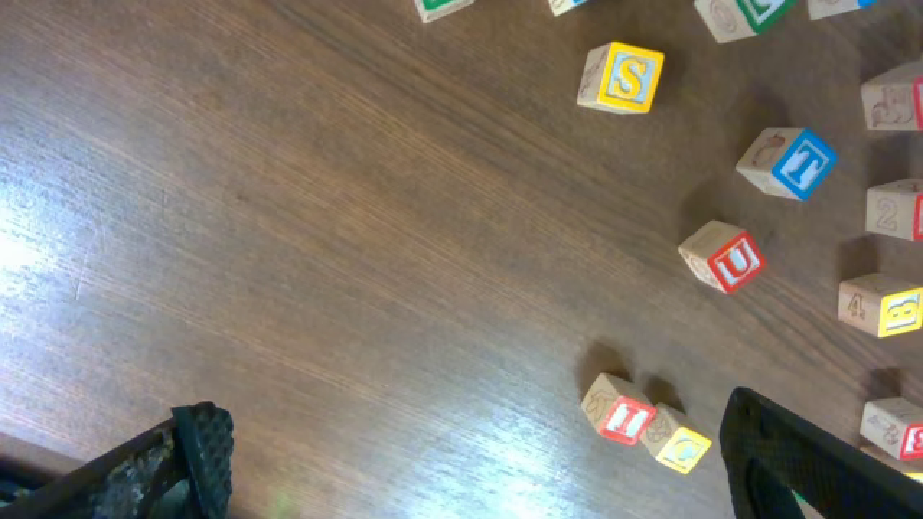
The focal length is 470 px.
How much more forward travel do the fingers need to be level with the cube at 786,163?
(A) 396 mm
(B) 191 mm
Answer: B
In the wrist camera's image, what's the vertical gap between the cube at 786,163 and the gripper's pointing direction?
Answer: Up: 6 mm.
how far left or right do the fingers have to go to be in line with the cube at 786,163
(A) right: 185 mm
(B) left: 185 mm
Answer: A
